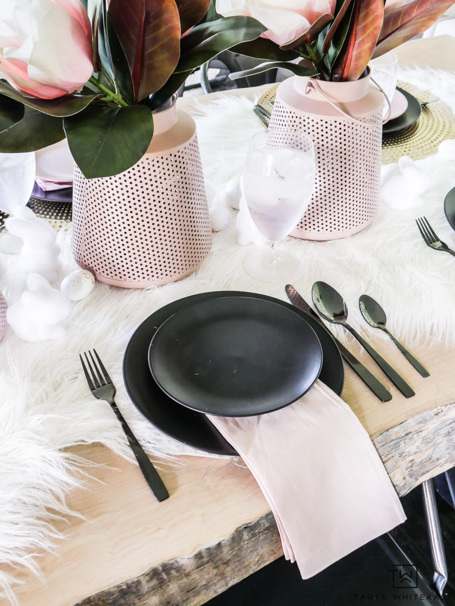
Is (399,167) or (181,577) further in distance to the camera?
(399,167)

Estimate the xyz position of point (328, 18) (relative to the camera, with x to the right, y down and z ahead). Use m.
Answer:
(0.11, -0.30, 0.52)

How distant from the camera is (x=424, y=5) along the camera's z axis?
1.81ft

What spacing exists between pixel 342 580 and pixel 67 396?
0.63 m

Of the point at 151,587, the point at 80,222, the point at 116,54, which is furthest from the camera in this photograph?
the point at 80,222

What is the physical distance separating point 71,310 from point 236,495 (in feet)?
1.01

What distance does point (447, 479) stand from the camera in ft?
3.45

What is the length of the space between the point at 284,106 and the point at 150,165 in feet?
0.72

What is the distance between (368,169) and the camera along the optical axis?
0.66 meters

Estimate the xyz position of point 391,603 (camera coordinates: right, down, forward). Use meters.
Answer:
(0.27, 0.50, 0.80)

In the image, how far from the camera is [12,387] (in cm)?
49

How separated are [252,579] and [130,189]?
0.69 m

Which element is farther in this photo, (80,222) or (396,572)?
(396,572)

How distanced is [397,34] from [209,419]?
499mm

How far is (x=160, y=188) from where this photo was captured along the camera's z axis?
21.5 inches

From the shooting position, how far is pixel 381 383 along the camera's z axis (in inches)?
20.3

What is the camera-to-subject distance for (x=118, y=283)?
62 cm

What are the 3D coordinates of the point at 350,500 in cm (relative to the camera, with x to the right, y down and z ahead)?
(11, 18, 43)

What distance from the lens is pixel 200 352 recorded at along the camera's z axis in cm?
49

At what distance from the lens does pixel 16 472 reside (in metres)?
0.43

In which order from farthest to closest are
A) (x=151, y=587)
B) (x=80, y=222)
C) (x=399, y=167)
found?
(x=399, y=167) > (x=80, y=222) > (x=151, y=587)

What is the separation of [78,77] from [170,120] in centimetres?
13
